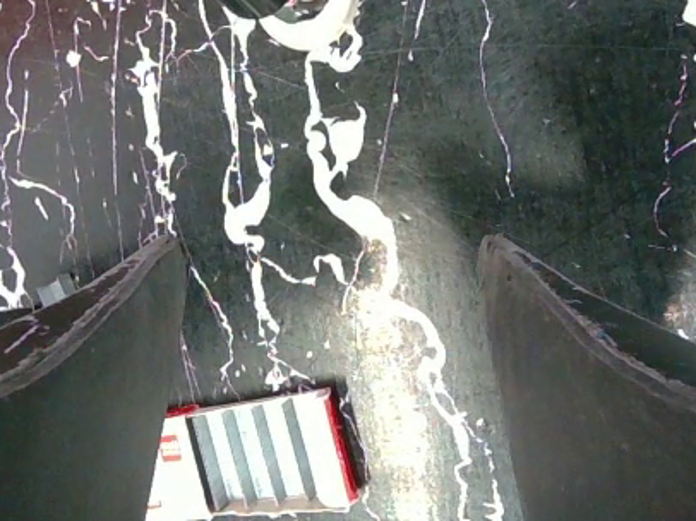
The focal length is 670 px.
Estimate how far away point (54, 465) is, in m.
0.079
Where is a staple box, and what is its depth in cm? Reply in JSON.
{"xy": [251, 458], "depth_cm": 24.6}
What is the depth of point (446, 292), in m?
0.219
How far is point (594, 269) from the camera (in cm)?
20.1
